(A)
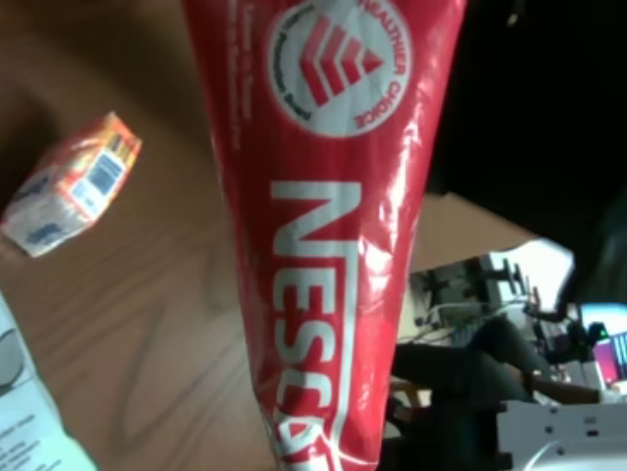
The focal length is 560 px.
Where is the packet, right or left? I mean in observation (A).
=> left
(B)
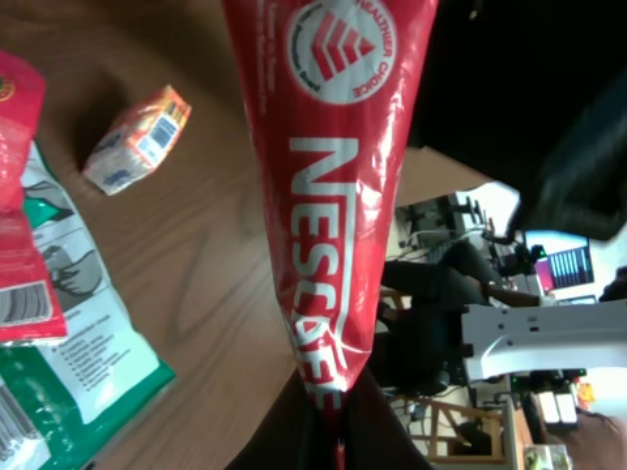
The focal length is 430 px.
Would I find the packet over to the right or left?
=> left
